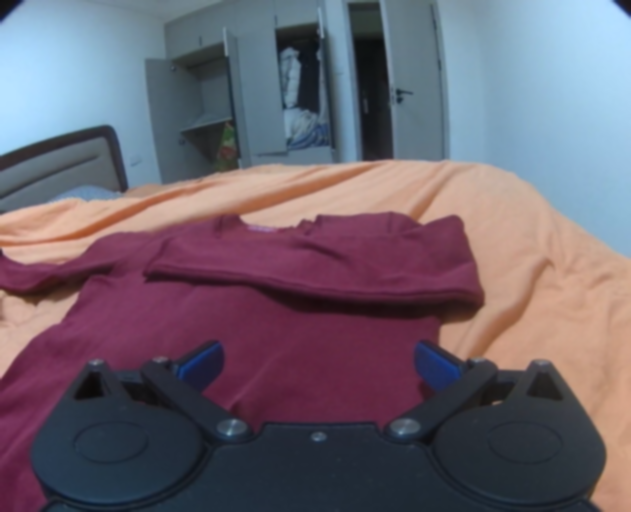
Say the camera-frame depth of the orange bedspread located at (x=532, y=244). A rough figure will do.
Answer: Approx. 28cm.
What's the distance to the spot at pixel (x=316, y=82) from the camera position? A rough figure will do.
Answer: Approx. 249cm.
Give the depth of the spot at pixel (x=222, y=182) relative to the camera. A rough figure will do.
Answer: Approx. 75cm.
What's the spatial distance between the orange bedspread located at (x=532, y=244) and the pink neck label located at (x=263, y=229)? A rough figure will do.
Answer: Approx. 36cm.
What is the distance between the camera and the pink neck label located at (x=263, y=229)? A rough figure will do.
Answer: Approx. 42cm.
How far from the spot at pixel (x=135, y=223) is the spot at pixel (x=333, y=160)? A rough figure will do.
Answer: Approx. 246cm.
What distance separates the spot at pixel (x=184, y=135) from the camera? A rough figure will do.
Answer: Approx. 289cm.
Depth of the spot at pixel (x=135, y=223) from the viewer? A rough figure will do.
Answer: Approx. 53cm.
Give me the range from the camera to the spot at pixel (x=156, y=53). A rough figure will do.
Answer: Approx. 214cm.
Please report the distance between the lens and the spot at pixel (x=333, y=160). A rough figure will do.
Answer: Approx. 272cm.
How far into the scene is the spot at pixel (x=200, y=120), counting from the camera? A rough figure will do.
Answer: Approx. 296cm.
